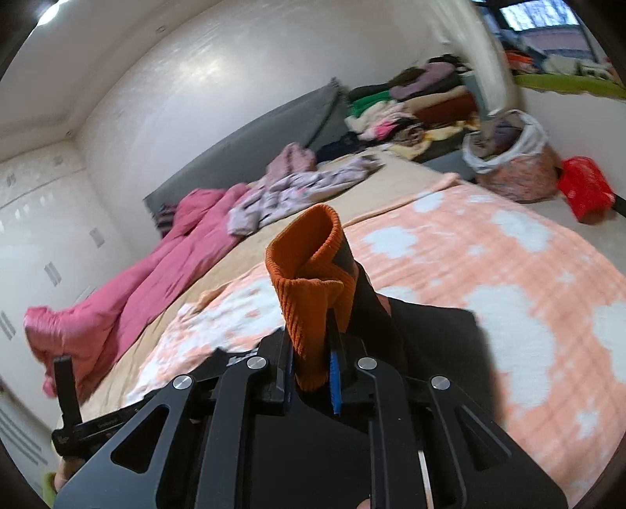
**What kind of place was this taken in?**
It looks like a bedroom, with the gripper working over a bed.

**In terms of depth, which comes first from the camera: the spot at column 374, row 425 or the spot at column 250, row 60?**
the spot at column 374, row 425

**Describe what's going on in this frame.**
A black gripper is holding up a folded orange ribbed fabric item, with some dark cloth around it. Behind it is a bed with a peach and white patterned blanket, a bright pink garment or cover and a patterned light-coloured piece of clothing. Folded clothes are piled in the far corner, near a stuffed plastic bag and a red bag.

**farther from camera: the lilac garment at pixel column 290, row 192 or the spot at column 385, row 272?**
the lilac garment at pixel column 290, row 192

